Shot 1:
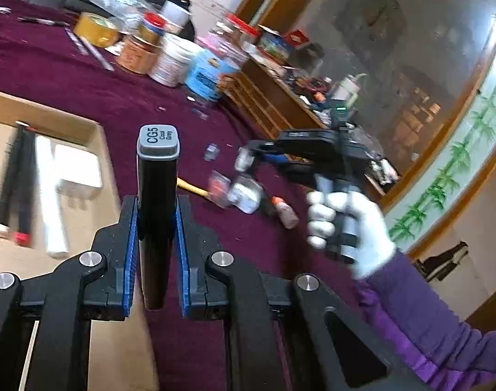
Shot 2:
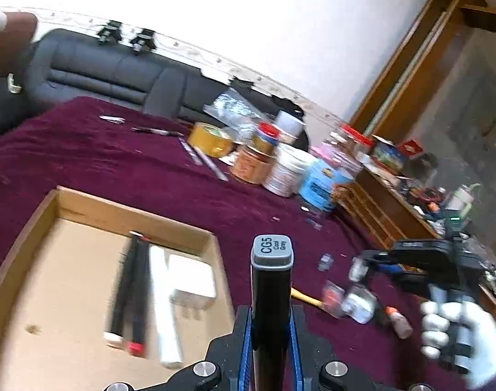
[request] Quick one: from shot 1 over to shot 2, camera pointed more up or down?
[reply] Up.
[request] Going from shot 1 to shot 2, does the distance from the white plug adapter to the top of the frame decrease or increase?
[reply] Increase.
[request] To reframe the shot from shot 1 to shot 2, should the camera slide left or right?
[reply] Left.
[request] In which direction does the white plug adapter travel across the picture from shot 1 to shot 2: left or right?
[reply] Right.
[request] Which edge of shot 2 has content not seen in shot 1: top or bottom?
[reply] Top.
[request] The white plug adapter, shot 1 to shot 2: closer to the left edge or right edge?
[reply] Right edge.
